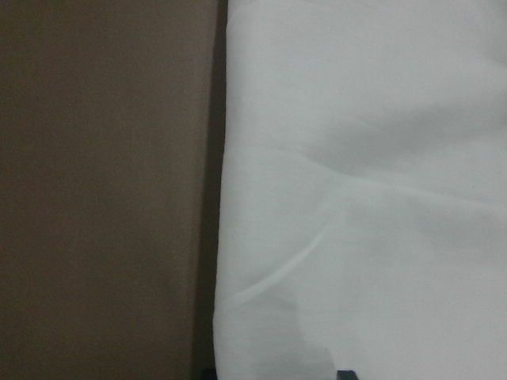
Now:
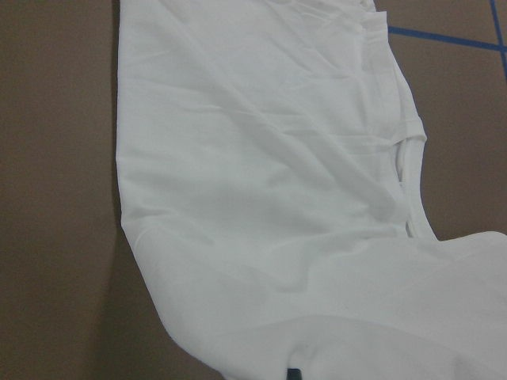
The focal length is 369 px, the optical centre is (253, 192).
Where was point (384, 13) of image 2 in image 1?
out of view
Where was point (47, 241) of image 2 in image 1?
out of view
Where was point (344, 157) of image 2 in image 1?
out of view
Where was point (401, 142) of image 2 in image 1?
out of view
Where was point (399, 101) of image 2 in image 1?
out of view
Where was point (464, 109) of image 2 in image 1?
out of view
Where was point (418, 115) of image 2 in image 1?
out of view
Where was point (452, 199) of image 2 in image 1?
out of view
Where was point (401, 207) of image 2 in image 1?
out of view
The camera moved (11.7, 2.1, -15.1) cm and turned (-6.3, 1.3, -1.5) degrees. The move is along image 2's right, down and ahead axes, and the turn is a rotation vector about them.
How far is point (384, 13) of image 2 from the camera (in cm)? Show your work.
Match in image 1: out of view, so can't triangulate
Depth ≈ 46.4 cm
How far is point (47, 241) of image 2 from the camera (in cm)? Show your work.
Match in image 1: out of view, so can't triangulate
Depth ≈ 29.3 cm
